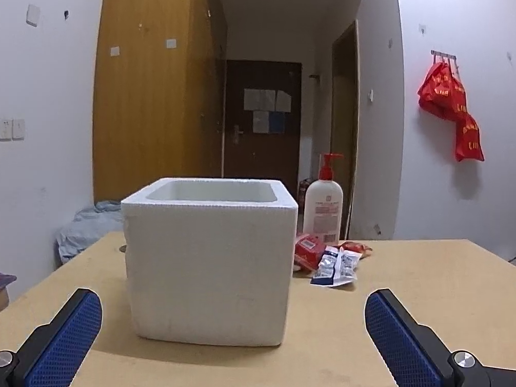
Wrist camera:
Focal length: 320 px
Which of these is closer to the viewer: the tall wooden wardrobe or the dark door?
The tall wooden wardrobe
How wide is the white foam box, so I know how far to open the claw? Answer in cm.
17.0 cm
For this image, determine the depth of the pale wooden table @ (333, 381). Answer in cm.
26.2 cm
